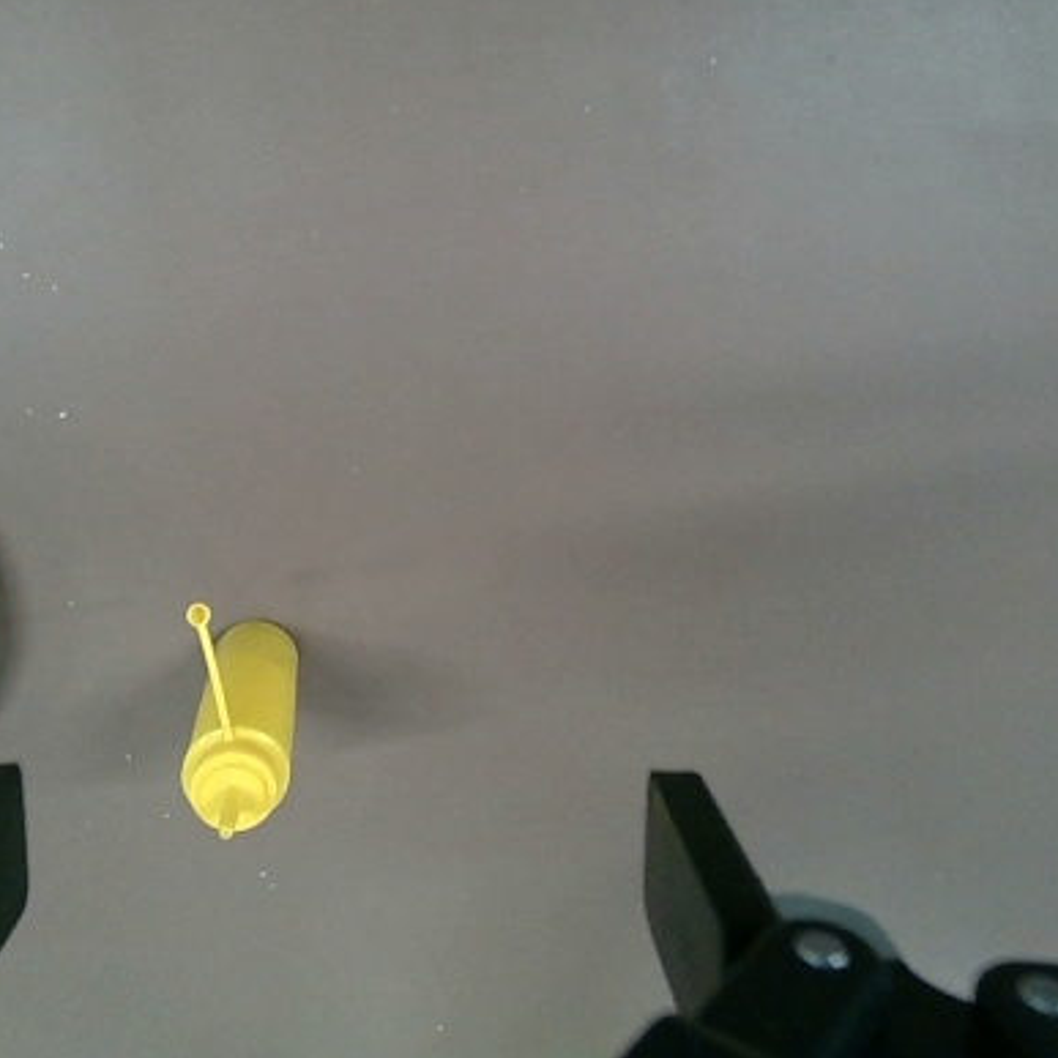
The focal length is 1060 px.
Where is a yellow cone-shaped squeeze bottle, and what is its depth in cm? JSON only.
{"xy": [241, 739], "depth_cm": 46.6}
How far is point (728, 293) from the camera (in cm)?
58.8
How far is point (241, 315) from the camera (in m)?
0.571
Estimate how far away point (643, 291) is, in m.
0.584
